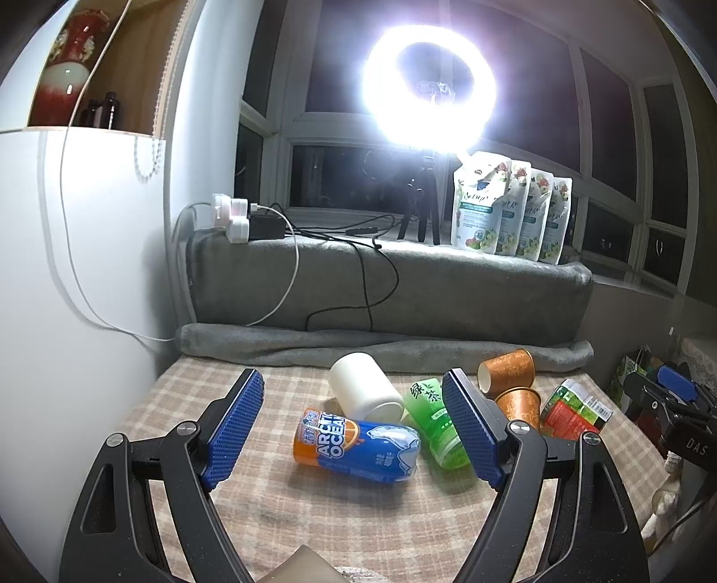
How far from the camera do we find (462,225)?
54.5 centimetres

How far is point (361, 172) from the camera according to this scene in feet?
3.69

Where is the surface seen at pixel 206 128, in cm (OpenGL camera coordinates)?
(-32.6, 37.7, -46.4)

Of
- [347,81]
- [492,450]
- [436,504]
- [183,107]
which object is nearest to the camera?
[492,450]

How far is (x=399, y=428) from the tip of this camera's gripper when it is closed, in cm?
16.7

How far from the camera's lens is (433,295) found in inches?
17.65

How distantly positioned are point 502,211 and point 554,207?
0.555ft

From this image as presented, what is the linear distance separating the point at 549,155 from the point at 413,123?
116.1 centimetres

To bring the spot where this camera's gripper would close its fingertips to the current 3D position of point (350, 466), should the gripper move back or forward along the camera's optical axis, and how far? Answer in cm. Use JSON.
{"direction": "forward", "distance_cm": 10.4}

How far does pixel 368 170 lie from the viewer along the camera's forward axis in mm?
1118

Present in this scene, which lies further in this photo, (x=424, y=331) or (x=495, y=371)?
(x=424, y=331)

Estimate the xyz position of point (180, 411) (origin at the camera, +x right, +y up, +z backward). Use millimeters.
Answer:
(-239, -156, -303)

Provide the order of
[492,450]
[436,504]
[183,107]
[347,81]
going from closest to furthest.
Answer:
1. [492,450]
2. [436,504]
3. [183,107]
4. [347,81]

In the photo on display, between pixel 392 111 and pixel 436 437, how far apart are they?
1.710 ft

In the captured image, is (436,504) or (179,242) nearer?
(436,504)

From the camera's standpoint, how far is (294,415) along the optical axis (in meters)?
0.34

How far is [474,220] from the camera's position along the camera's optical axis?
52.2 centimetres

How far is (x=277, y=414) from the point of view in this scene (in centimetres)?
33.4

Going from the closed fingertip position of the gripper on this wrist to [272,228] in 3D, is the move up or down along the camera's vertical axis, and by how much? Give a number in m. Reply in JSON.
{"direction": "up", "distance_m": 0.151}

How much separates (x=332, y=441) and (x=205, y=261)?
0.37m

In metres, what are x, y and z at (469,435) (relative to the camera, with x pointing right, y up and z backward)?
(0.041, -0.049, -0.083)

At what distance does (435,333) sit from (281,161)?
970 mm

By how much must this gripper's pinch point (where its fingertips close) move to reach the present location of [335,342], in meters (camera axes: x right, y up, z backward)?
(-0.029, -0.038, -0.321)

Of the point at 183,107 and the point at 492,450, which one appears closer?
the point at 492,450

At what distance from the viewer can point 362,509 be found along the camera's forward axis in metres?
0.21

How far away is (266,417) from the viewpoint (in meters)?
0.33

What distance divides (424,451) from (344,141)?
1126 millimetres
